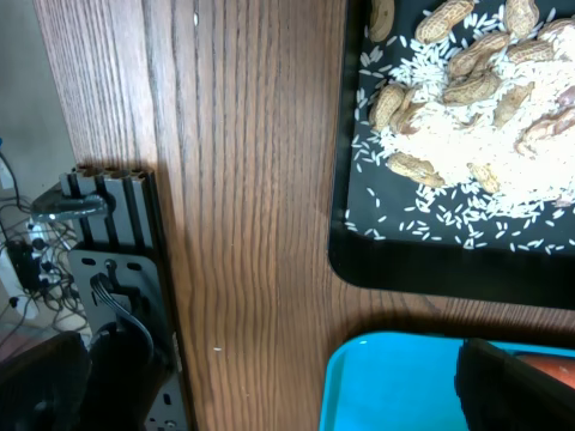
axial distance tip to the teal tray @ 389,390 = 15.5 cm.
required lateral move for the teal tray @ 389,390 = Right.
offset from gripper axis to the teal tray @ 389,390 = Right by 9.7 cm, down by 20.0 cm.
